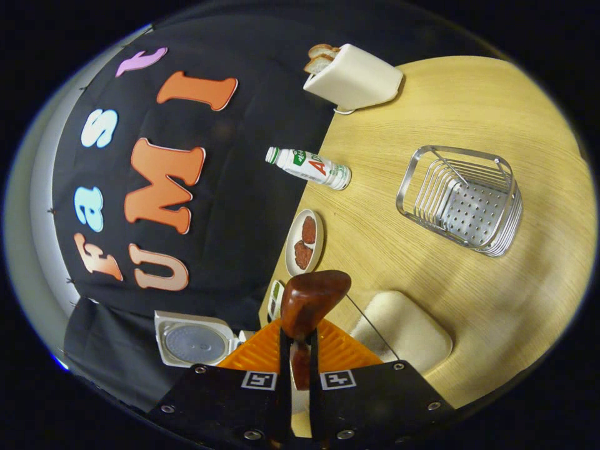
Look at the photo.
<question>Give a pixel on a small dish, and its distance along the optical axis in inches. Answer 'null' if you can't see it.</question>
<answer>[275, 300], 26.5 in</answer>
<question>Does the photo show a small bottle? Yes or no?</question>
<answer>yes</answer>
<question>From point [209, 255], how far is point [199, 283]? (Unit: inches)</question>
<answer>6.7 in</answer>
